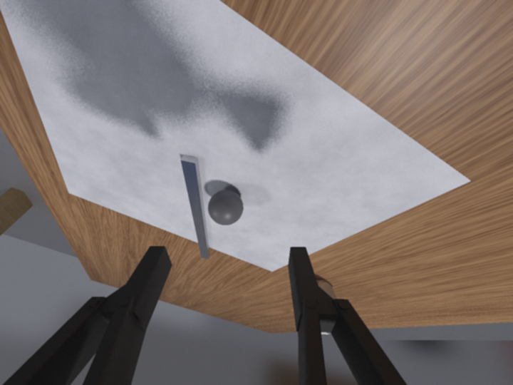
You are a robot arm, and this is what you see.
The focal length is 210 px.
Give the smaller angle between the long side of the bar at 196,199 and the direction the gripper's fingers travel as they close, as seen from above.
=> 82°
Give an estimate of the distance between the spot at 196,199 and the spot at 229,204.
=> 0.06 m
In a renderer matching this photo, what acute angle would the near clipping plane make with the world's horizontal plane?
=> 50°
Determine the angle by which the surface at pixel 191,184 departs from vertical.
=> 90°
